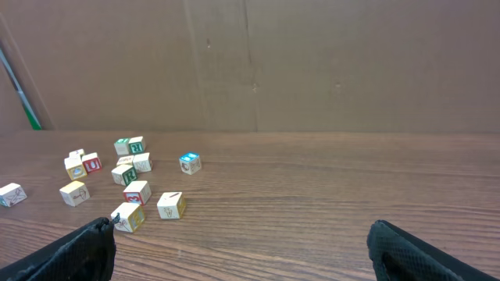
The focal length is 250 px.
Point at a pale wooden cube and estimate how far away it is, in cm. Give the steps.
Location: (133, 217)
Opposite edges: (116, 229), (140, 205)
Size in pixels = sqrt((140 - 116)^2 + (229 - 205)^2) = 34 px
Real size: about 4.8 cm
Depth = focal length * real size / size in pixels = 250 * 4.8 / 34 = 35.3 cm
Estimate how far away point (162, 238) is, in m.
0.35
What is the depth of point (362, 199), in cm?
37.9
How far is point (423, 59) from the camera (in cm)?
49.0
